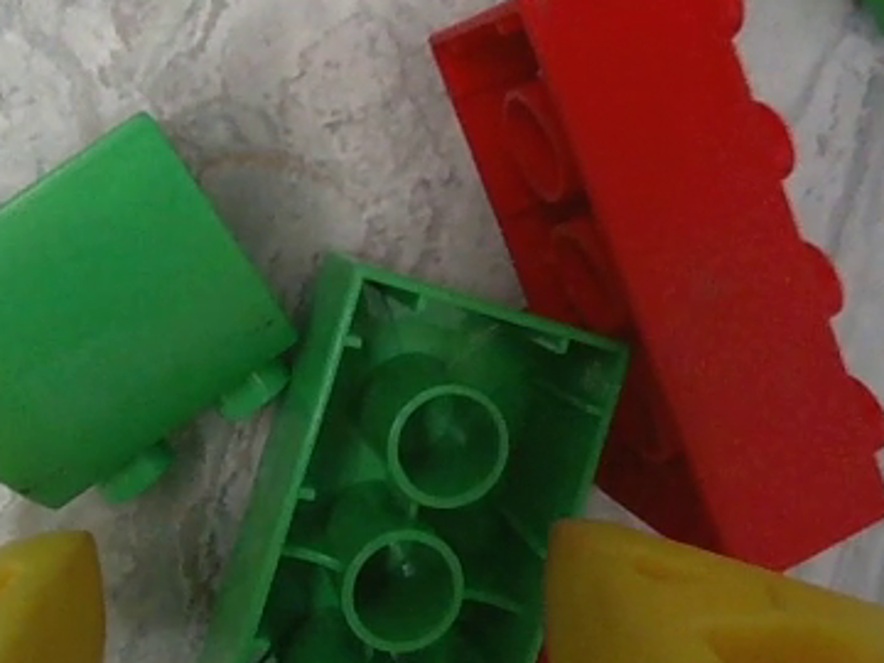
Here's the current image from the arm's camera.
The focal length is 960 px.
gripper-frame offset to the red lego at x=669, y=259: right by 3.3 cm / up by 2.8 cm / forward by 1.2 cm
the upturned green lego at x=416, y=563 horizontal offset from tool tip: right by 1.0 cm
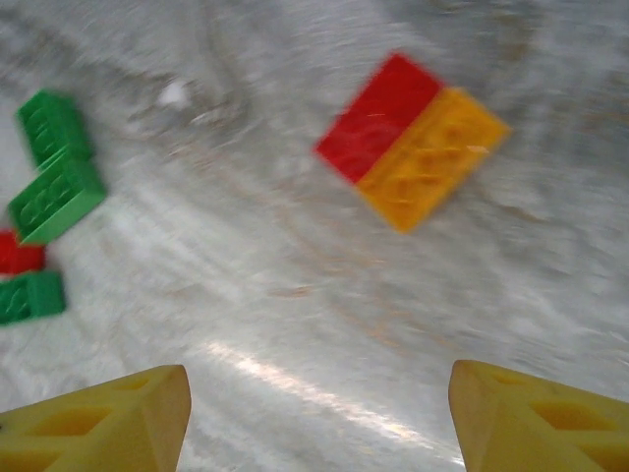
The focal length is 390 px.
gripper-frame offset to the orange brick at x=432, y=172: right by 5.3 cm / up by 2.3 cm / forward by 10.2 cm
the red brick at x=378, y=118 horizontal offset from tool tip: right by 3.0 cm
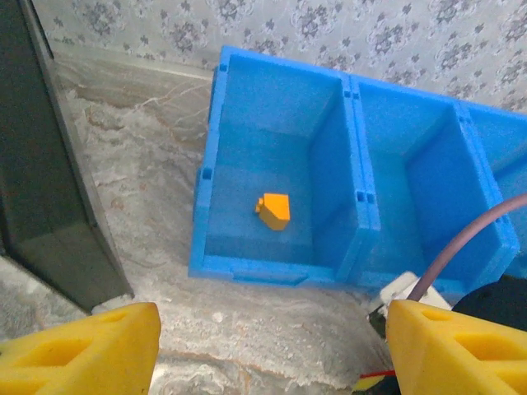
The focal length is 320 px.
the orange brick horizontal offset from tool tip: right by 0.4 cm
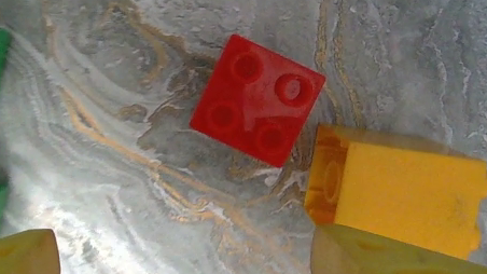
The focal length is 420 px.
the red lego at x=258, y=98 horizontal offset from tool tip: right by 2.2 cm
